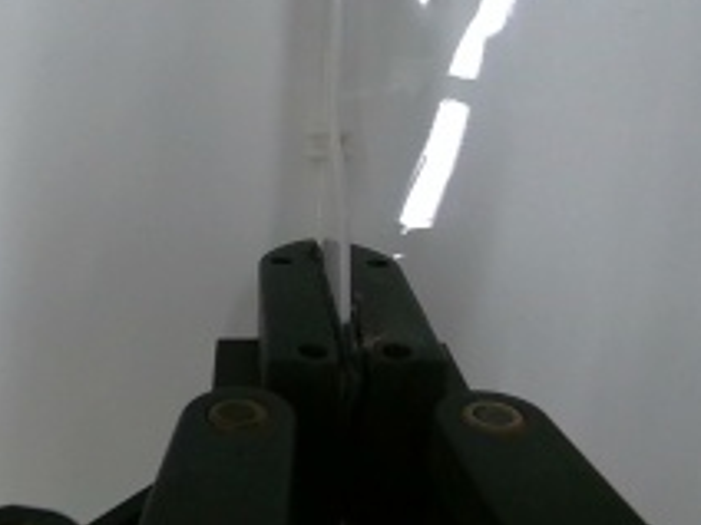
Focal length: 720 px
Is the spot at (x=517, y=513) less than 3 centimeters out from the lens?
no
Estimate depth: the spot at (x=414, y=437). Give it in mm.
84 millimeters, roughly.
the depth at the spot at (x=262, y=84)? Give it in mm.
Somewhere near 149 millimeters.
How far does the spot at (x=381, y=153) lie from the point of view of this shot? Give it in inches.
The spot at (x=381, y=153) sits about 6 inches away.
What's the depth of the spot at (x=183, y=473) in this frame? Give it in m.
I'd estimate 0.06 meters.
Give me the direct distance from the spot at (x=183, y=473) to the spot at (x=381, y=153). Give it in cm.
Roughly 10 centimeters.
